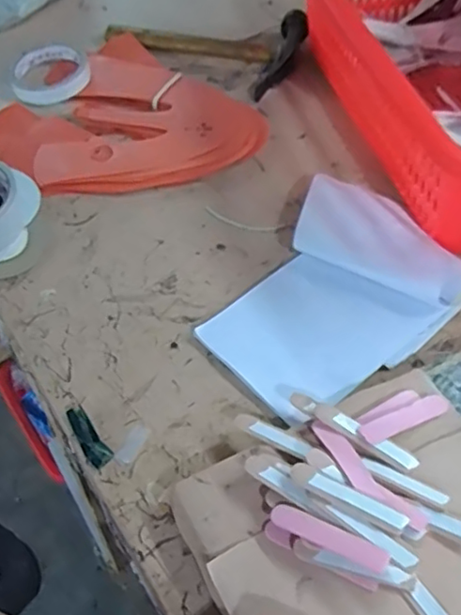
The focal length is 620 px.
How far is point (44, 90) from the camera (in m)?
0.685
